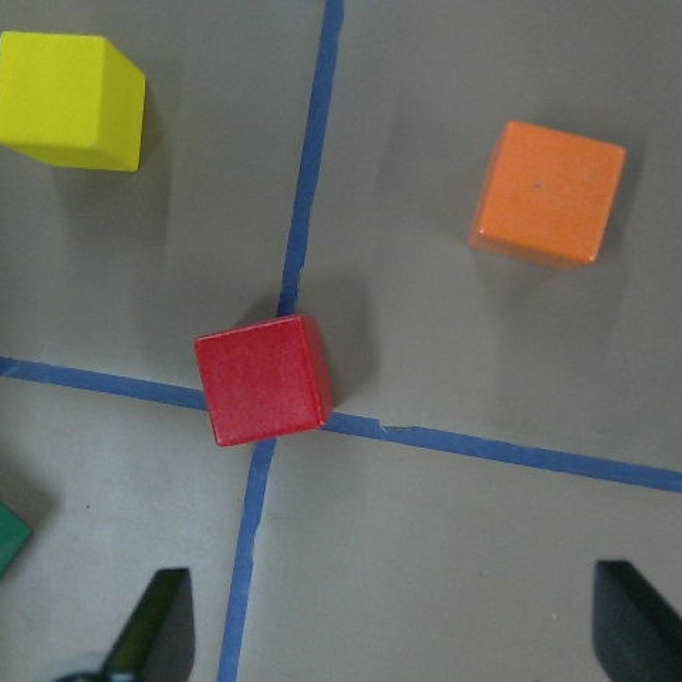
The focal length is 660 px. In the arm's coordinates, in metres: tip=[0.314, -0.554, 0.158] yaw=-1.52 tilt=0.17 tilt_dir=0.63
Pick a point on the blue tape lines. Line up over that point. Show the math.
Blue tape lines: at (451, 442)
Spot straight below the gripper: (396, 467)
Gap right in the picture: about 0.027 m
Gap up in the picture: about 0.012 m
Picture right, in the arm's axes = (cos(yaw), sin(yaw)) = (cos(-1.52), sin(-1.52)) = (0.051, -0.999)
Picture up, in the arm's axes = (-sin(yaw), cos(yaw)) = (0.999, 0.051)
Move = gap right * picture right + gap up * picture up = 0.027 * (0.051, -0.999) + 0.012 * (0.999, 0.051) = (0.013, -0.026) m
Goal = tip + move = (0.314, -0.554) + (0.013, -0.026) = (0.327, -0.580) m
Length of the move = sqrt(0.013^2 + (-0.026)^2) = 0.029 m
Lined up before the move (within 0.02 m)? 0.029 >= 0.02, so no
